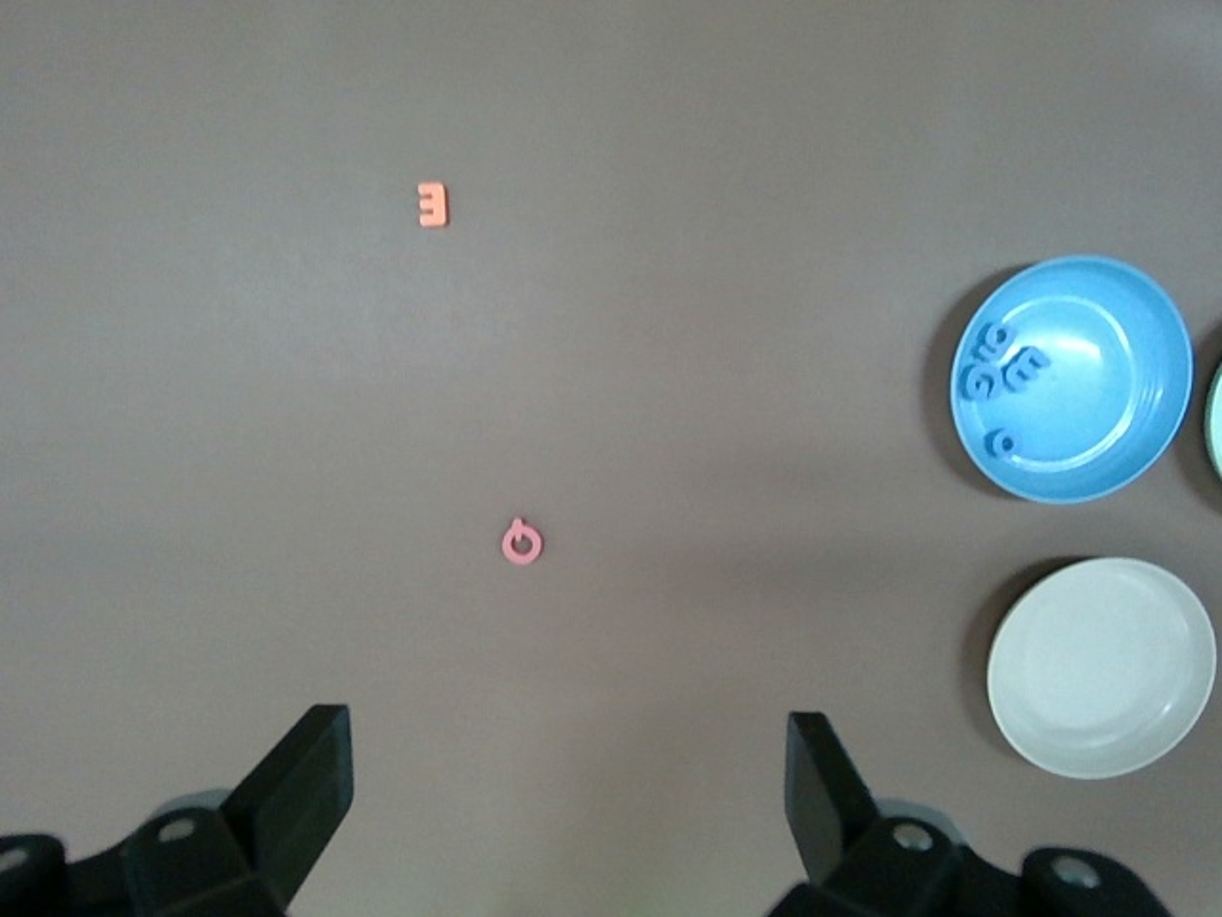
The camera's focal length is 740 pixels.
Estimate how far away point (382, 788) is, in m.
0.65
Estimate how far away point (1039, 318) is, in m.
0.60
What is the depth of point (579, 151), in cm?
58.5
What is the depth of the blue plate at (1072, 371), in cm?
57.2
